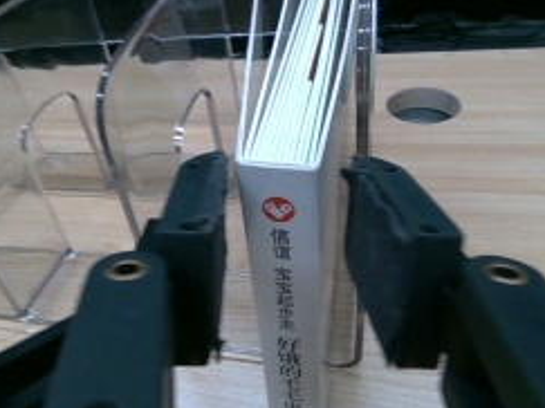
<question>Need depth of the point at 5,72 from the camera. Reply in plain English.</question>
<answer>From the lens, the point at 5,72 is about 21 centimeters away.</answer>
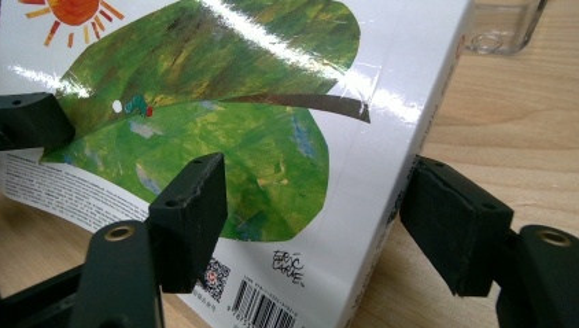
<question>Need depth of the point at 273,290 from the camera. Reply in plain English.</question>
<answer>From the lens, the point at 273,290 is about 9 centimeters away.</answer>
